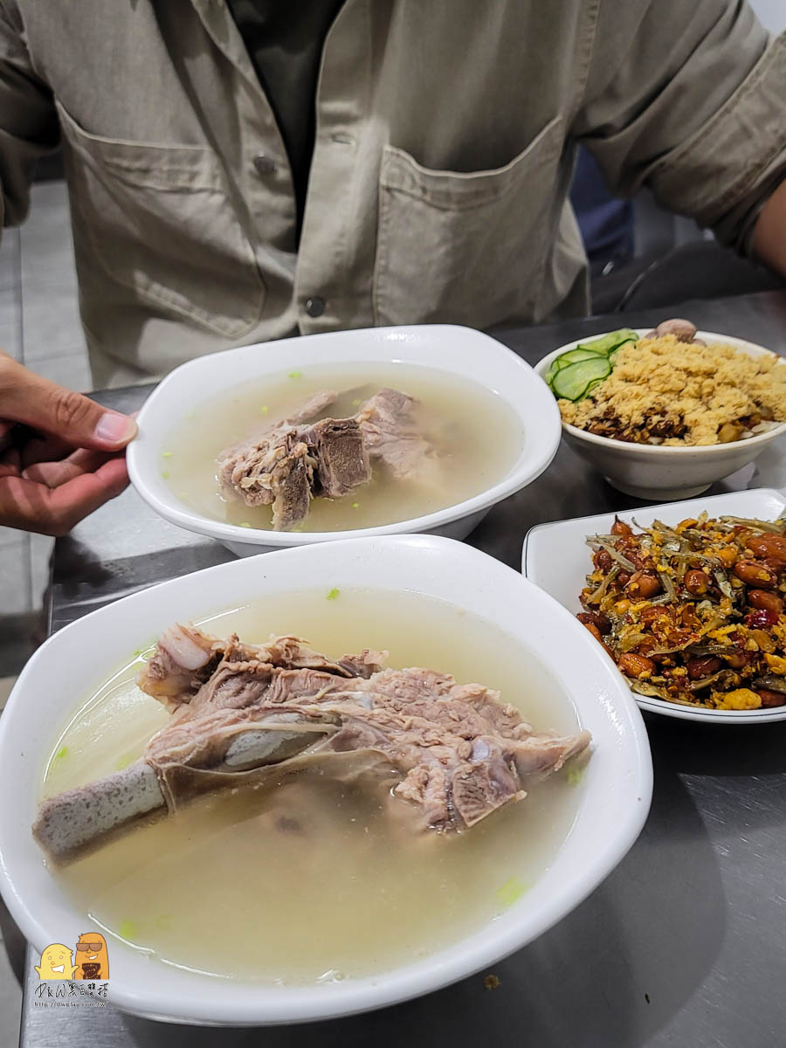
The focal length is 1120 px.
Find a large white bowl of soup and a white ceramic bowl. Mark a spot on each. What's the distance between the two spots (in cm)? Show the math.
Large white bowl of soup: pixel (285, 375), depth ≈ 51.4 cm
White ceramic bowl: pixel (350, 350), depth ≈ 52.2 cm
Difference in the image plane ≈ 3.2 cm
Depth difference = 52.2 - 51.4 = 0.8 cm
Straight-line distance = √(difference in the image plane² + depth difference²) = √(3.2² + 0.8²) = 3.3 cm
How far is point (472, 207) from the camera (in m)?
0.571
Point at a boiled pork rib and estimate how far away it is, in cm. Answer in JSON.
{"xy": [309, 727], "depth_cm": 34.6}
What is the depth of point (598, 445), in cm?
45.6
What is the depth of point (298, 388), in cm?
50.7
